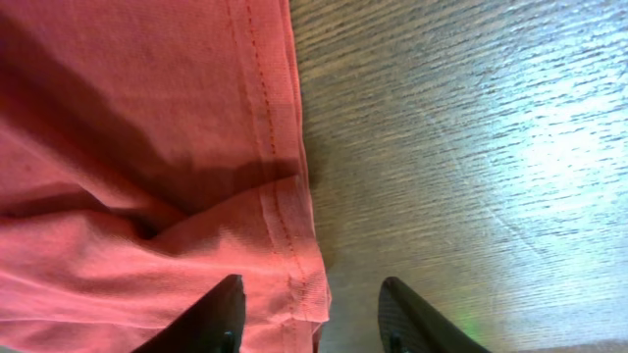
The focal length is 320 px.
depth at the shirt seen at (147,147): 12 cm
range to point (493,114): 10 cm
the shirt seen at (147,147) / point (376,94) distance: 9 cm
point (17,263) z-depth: 14 cm
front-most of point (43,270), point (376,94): point (376,94)
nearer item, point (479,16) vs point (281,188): point (479,16)
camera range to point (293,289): 14 cm
